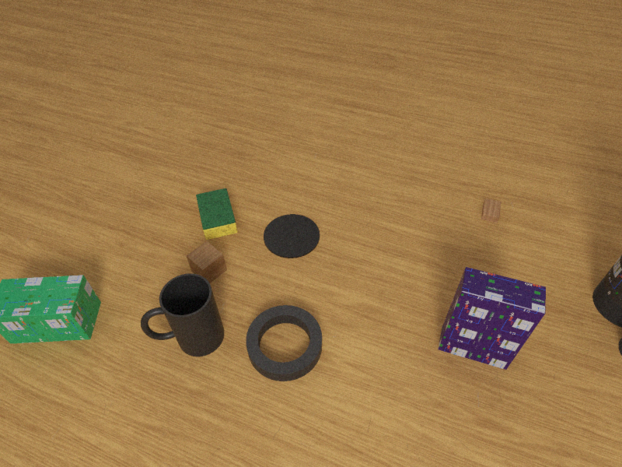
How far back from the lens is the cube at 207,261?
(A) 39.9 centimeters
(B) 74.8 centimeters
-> B
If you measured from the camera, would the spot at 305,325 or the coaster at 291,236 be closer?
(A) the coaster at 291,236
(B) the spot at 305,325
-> B
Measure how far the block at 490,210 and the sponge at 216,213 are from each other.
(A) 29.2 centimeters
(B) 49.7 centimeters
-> B
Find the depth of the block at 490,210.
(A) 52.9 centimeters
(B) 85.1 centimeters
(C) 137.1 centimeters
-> B
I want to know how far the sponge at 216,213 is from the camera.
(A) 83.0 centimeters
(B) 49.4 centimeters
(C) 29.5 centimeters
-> A
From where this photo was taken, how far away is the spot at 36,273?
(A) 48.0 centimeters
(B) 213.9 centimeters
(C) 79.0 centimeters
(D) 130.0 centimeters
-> C
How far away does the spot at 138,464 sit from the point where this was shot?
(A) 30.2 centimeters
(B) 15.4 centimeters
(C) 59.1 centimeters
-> C
